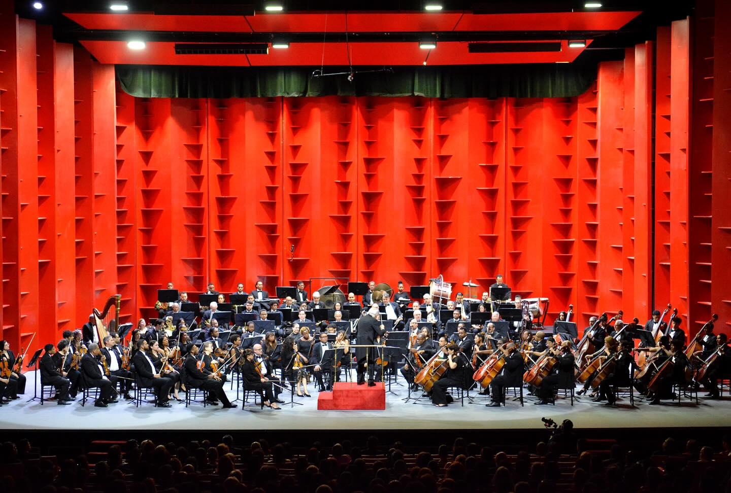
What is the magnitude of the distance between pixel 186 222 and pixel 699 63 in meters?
13.8

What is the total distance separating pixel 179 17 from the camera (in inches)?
616

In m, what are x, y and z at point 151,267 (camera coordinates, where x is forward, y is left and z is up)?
(21.64, 6.02, -0.58)

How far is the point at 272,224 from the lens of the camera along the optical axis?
72.1 ft

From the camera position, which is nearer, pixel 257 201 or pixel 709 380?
pixel 709 380

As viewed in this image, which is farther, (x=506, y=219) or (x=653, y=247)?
(x=506, y=219)

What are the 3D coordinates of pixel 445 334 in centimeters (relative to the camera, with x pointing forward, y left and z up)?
(1472, -154, -168)

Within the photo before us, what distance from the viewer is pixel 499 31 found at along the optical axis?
16.8 meters

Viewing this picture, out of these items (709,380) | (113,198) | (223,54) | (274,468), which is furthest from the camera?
(113,198)

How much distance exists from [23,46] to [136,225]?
20.8 feet

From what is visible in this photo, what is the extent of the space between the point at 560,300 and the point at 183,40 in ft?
40.0

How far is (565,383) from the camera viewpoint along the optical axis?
516 inches

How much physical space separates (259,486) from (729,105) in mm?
12255

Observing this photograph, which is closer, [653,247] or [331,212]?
[653,247]

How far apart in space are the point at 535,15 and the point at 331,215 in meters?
8.67

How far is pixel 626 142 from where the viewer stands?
62.7 ft

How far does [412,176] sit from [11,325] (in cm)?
1128

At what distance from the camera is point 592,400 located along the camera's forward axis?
1359 cm

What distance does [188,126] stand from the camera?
71.9 feet

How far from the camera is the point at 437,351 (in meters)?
13.8

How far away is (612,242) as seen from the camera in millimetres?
20281

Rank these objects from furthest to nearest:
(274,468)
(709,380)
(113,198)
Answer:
1. (113,198)
2. (709,380)
3. (274,468)

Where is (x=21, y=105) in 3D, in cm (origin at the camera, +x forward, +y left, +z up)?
(1597, 712, 292)
